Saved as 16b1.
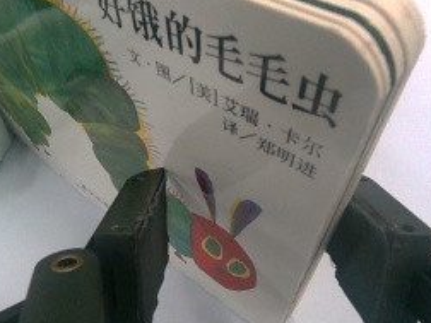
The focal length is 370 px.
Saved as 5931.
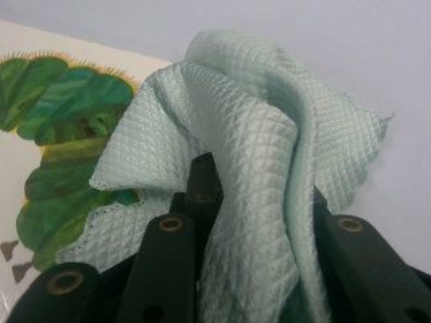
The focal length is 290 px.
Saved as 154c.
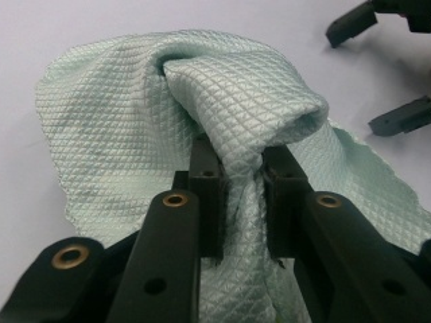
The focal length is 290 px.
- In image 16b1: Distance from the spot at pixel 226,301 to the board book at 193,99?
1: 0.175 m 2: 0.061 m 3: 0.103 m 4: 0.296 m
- 3: 0.103 m
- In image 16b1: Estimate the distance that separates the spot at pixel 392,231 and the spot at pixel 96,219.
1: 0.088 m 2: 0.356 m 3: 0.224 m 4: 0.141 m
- 4: 0.141 m
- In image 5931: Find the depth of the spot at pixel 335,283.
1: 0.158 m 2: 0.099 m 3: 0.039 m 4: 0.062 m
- 4: 0.062 m
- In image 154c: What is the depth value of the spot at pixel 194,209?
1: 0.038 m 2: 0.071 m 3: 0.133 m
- 2: 0.071 m
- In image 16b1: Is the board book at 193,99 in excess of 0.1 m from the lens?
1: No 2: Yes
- 1: No
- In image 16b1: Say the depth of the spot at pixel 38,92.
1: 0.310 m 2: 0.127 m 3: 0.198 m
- 2: 0.127 m
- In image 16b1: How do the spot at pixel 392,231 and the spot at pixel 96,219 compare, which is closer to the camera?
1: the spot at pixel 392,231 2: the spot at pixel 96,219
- 1: the spot at pixel 392,231
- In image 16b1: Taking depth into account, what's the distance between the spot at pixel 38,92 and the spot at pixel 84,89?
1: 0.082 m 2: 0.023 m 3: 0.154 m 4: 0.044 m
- 4: 0.044 m
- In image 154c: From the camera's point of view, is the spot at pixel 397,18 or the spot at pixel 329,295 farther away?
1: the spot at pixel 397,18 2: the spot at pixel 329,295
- 1: the spot at pixel 397,18
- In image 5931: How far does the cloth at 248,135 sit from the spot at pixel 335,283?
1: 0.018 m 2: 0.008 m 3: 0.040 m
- 3: 0.040 m
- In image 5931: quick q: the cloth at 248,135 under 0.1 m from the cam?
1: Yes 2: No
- 1: Yes
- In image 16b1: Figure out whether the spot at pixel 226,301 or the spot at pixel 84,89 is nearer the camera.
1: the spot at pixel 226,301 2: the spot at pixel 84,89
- 2: the spot at pixel 84,89
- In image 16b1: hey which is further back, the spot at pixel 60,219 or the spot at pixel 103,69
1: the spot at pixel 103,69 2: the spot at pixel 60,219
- 2: the spot at pixel 60,219
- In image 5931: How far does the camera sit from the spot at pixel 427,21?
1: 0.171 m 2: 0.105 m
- 1: 0.171 m
